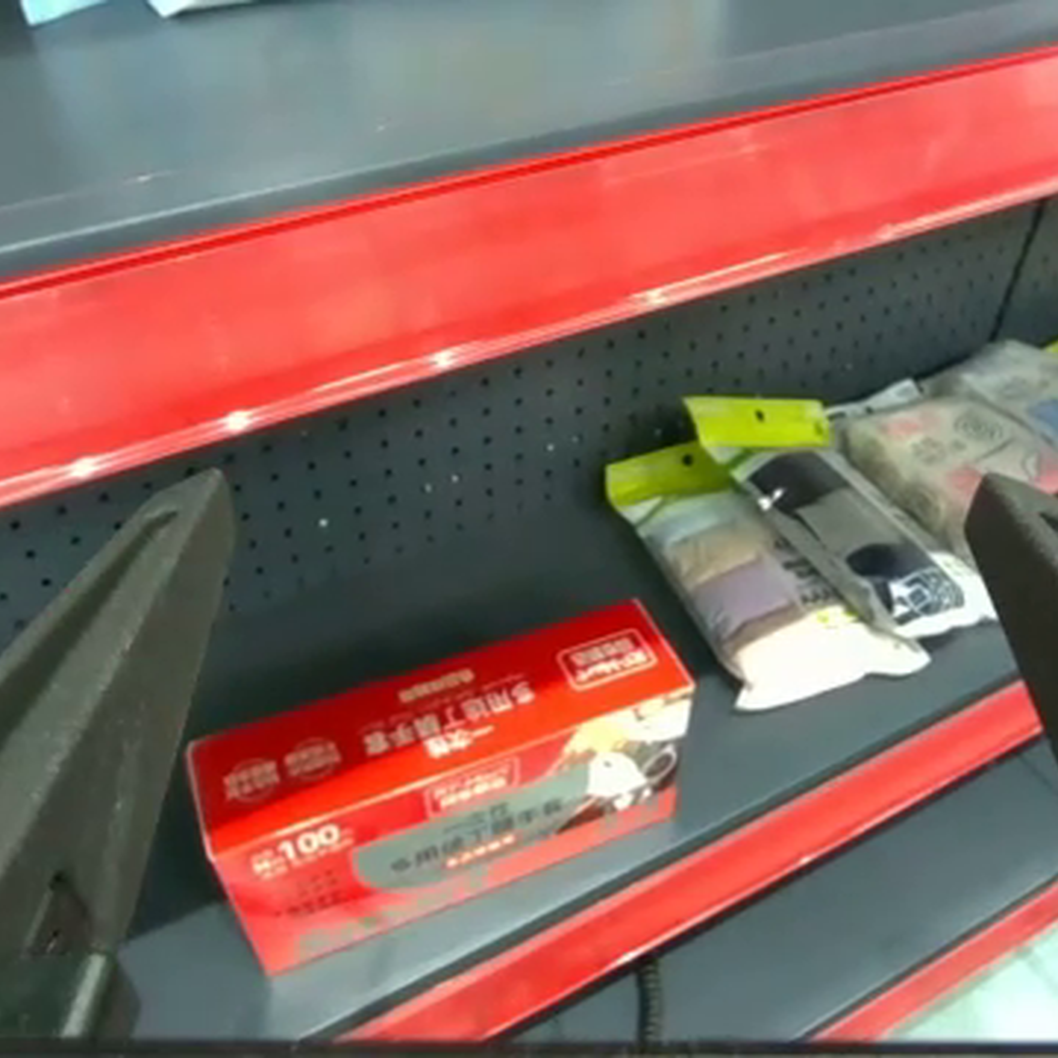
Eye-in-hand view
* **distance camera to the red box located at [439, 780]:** 44.2 centimeters.
